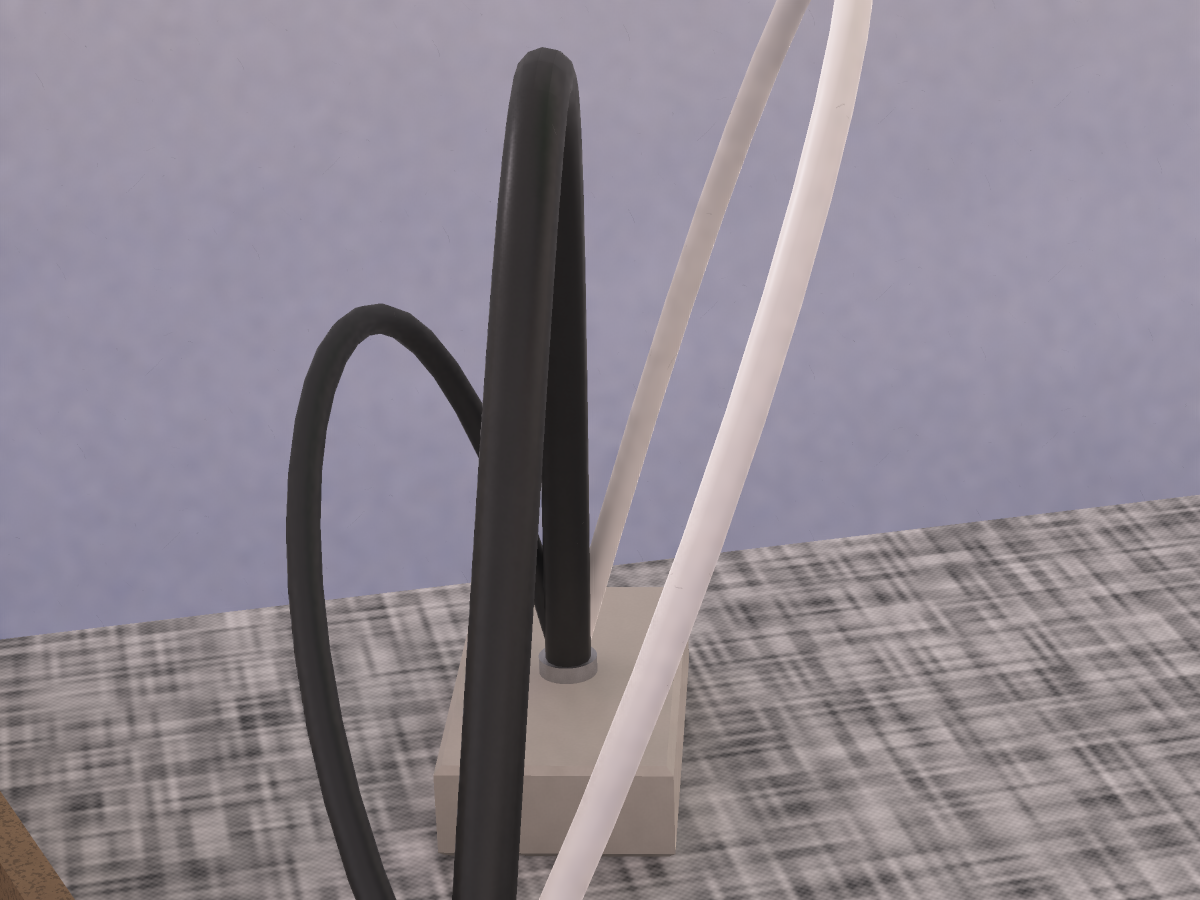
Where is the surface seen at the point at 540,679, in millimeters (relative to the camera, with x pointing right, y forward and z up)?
(-17, 789, -66)

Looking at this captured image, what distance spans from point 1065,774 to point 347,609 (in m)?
0.249

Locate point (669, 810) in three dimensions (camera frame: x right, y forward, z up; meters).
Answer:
(0.019, 0.743, -0.098)

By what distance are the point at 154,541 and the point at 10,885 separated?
57.8 cm

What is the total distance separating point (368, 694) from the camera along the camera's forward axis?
0.845m

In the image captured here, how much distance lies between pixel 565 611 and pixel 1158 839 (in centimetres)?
17.6

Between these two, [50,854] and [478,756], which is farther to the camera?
[50,854]

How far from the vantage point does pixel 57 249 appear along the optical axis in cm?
112.3

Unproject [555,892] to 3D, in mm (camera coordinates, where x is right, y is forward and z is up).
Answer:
(-9, 528, -86)

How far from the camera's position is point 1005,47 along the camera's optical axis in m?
1.180

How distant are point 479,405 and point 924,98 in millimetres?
491

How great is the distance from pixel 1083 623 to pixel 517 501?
0.374 meters

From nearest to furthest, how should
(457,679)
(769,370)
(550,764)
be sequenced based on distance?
1. (769,370)
2. (550,764)
3. (457,679)

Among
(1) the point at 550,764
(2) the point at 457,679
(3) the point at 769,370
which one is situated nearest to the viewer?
(3) the point at 769,370

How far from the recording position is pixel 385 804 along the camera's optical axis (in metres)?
0.782

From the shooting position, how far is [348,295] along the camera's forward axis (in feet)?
3.798

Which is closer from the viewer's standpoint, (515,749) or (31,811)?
(515,749)

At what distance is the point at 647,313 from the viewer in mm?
1190

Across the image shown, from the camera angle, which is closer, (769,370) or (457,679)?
(769,370)

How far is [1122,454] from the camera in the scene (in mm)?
1268

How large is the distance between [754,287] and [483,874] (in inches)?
26.75

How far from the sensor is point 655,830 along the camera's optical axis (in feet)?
2.446

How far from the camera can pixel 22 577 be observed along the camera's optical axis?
1.173 metres
